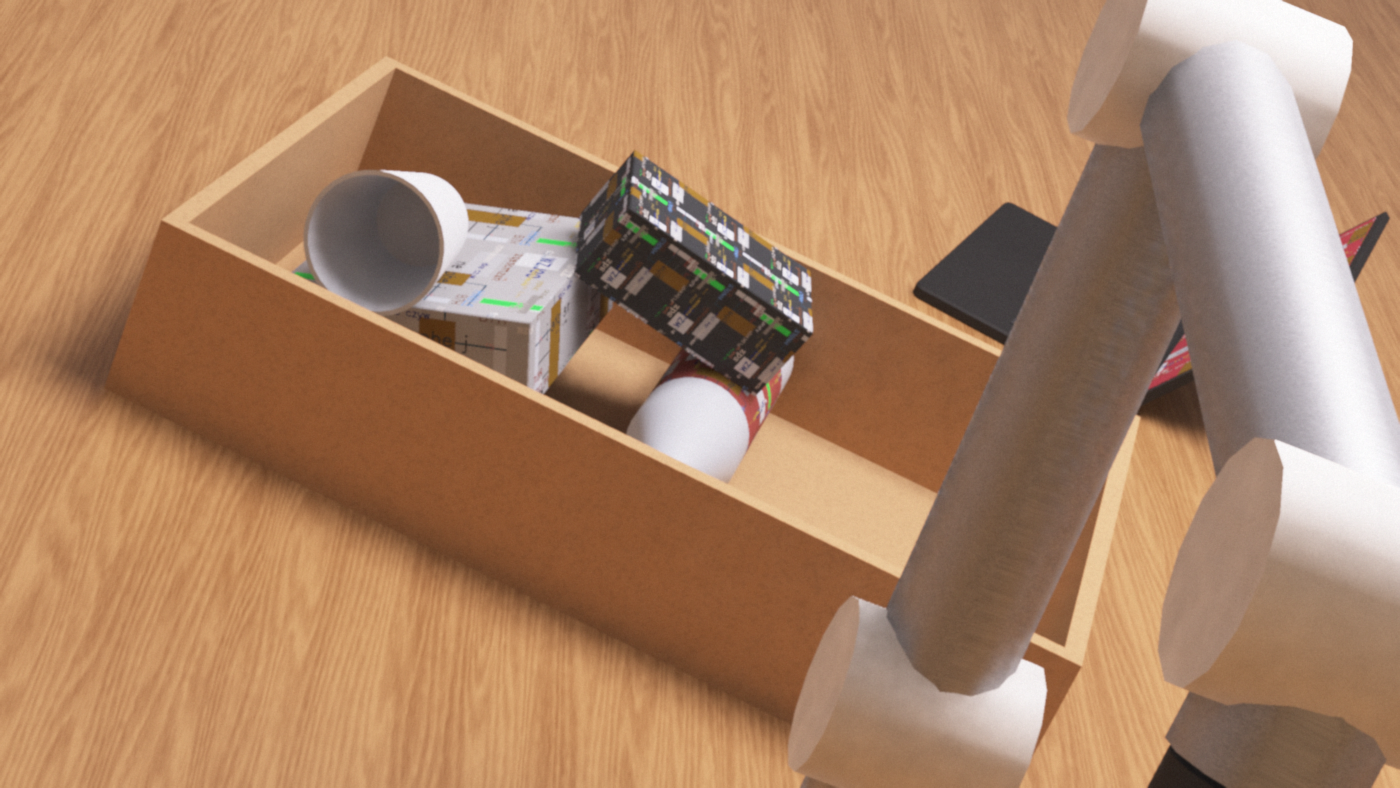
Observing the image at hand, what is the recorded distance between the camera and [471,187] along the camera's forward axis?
78.91 inches

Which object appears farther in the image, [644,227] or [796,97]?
[796,97]

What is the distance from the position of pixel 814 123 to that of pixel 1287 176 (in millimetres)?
1455

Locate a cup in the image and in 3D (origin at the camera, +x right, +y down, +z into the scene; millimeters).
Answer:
(384, 237), at (-204, -101, 1789)

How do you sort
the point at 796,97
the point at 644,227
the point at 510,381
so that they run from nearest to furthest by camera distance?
1. the point at 510,381
2. the point at 644,227
3. the point at 796,97

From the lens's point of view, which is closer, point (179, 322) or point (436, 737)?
point (436, 737)

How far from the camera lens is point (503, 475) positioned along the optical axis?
5.386 feet

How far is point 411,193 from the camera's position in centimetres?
178.0

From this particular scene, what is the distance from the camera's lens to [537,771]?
1512 mm

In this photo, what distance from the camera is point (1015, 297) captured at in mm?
2382

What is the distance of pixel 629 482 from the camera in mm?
1624

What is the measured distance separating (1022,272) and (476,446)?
0.916m

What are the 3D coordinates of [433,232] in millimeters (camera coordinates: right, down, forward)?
(-172, -104, 1782)

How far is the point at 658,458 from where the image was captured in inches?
63.67

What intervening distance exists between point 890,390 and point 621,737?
492mm

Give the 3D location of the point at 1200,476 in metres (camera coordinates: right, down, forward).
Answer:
(0.404, 0.067, 2.232)

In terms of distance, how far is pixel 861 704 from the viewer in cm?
135.2

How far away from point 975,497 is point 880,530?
57.6 centimetres
